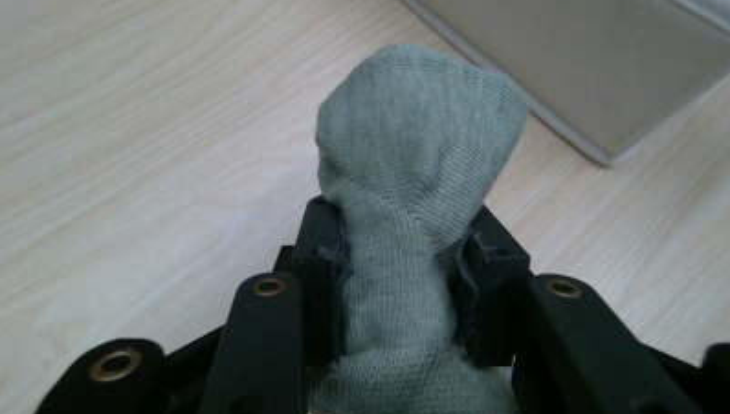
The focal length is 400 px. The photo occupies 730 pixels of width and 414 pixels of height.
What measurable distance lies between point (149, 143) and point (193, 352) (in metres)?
0.196

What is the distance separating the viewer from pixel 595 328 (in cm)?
6.3

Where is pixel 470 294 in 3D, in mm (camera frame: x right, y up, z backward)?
(22, -18, -84)

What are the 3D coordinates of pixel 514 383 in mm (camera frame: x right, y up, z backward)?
(30, -36, -82)

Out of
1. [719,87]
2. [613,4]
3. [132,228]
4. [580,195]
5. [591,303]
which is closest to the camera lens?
[591,303]

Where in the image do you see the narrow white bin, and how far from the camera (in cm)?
[602,68], 20.3 cm

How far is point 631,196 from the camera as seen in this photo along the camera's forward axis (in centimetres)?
23.7

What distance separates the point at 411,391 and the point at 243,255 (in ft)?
0.483

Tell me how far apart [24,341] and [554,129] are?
307 mm

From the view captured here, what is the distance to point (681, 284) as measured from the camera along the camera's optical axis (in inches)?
8.59

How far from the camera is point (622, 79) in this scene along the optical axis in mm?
198

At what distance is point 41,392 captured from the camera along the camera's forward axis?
17.6cm

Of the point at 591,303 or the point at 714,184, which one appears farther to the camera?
the point at 714,184

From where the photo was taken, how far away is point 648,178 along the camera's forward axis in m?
0.243

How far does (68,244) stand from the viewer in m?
0.202

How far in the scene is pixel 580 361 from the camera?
5.6 cm

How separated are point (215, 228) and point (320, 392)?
147 mm

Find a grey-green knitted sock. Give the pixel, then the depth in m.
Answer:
(409, 169), 0.091 m

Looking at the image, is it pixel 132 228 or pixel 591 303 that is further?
pixel 132 228
